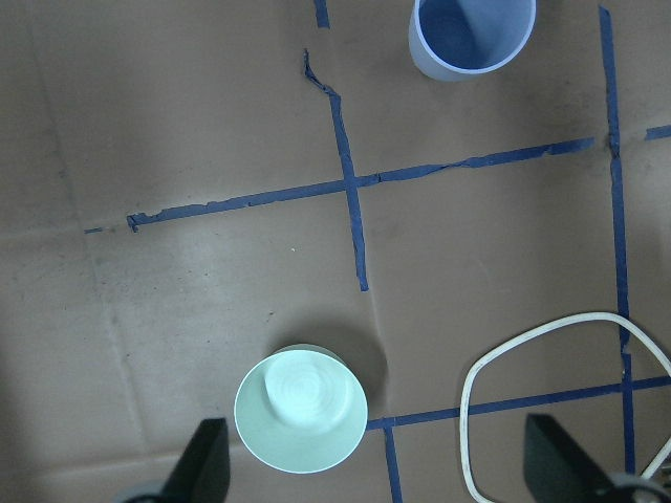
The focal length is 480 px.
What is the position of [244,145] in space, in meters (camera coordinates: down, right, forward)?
(-0.091, -0.086, 0.429)

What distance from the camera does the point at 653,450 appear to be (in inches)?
18.95

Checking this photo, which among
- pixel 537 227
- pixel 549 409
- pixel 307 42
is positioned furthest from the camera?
pixel 549 409

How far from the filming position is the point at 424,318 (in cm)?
45.8

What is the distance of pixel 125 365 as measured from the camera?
470mm

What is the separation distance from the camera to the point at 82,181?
437 mm

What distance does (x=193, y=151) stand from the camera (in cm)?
43.1

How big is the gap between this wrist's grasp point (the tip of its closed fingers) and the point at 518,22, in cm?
29.8

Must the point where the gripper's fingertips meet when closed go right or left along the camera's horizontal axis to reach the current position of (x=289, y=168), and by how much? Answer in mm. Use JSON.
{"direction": "left", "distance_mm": 57}

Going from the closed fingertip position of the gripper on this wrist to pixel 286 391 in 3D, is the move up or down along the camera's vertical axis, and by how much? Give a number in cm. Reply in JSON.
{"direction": "down", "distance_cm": 7.9}

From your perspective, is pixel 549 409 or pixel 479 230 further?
pixel 549 409

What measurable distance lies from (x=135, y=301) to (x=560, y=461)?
41.8cm

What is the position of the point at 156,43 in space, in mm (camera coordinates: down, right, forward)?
(-175, -158, 414)

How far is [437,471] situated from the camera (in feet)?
1.599

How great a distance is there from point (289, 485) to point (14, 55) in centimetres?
47.7

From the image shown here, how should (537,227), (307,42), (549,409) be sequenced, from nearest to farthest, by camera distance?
(307,42), (537,227), (549,409)

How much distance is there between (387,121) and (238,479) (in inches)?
15.05

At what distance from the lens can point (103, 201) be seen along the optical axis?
1.444 feet

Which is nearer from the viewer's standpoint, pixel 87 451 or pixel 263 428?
pixel 263 428

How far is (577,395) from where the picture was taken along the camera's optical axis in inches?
18.54

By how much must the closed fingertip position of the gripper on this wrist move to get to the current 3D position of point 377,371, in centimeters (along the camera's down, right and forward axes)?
(5.9, 2.4, 30.9)

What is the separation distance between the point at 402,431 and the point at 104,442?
0.982 feet

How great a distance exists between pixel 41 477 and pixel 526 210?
0.551 m

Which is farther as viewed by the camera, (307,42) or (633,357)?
(633,357)

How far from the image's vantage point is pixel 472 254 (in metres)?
0.446

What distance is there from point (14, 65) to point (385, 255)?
14.41 inches

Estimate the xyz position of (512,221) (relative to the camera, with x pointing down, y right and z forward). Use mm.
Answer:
(-24, 155, 440)
